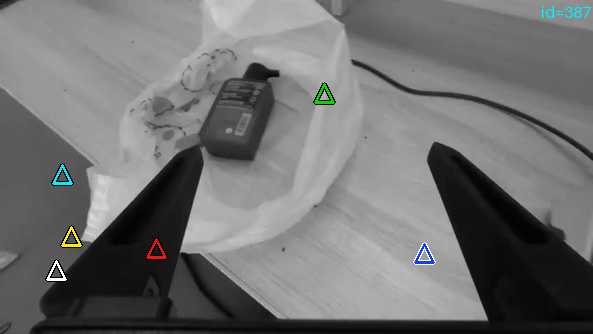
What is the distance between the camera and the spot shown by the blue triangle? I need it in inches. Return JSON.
{"value_in": 10.8}

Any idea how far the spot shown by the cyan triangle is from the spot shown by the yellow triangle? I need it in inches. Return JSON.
{"value_in": 15.3}

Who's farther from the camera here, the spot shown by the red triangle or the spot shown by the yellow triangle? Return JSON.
{"value": "spot shown by the yellow triangle"}

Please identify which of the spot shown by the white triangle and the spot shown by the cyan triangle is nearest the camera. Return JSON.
{"value": "spot shown by the white triangle"}

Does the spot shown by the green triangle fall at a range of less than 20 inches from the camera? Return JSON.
{"value": true}

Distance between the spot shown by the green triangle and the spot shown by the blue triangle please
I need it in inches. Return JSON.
{"value_in": 6.7}

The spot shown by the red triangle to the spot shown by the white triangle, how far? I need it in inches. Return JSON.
{"value_in": 61.2}

